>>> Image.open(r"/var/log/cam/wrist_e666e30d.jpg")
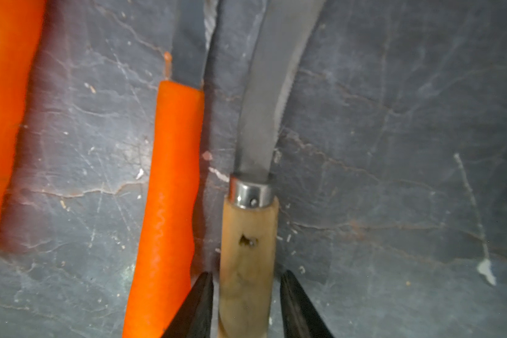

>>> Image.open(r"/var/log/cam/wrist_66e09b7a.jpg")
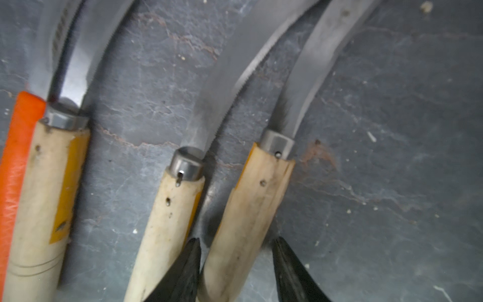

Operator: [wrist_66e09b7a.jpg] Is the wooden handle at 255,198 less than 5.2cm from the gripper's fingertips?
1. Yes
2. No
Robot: 1. Yes
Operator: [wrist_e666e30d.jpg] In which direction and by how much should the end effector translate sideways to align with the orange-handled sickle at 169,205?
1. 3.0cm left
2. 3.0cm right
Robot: 1. 3.0cm left
